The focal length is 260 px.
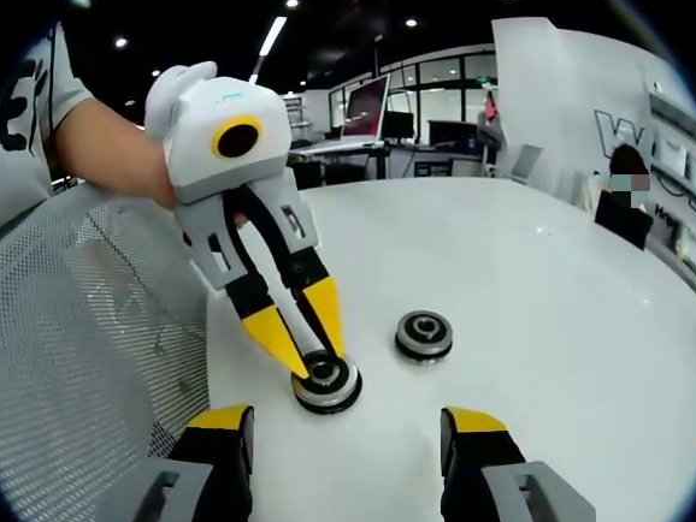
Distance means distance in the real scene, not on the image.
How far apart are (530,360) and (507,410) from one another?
5.8 centimetres

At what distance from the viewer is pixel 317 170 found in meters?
3.123

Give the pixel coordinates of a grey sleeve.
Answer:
[24, 111]

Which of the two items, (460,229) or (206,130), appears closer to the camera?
(206,130)

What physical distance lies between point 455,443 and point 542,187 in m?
2.537

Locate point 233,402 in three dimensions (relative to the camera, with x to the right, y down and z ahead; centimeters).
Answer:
(-7.8, 9.4, 14.0)

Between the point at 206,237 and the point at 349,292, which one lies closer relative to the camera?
the point at 206,237

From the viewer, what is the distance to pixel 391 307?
0.746 ft

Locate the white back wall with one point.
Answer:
(553, 96)

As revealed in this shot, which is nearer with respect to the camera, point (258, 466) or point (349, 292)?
point (258, 466)

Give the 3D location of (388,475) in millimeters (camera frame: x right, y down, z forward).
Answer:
(22, 114, 99)

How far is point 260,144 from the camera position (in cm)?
12.5

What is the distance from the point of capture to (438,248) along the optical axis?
1.102 feet

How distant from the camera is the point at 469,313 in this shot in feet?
0.708

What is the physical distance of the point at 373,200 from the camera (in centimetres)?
55.0

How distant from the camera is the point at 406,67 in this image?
3202 millimetres

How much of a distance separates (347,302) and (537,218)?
0.554 meters

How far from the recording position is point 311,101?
165.48 inches

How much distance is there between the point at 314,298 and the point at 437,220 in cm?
35.2

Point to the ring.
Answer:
(330, 404)
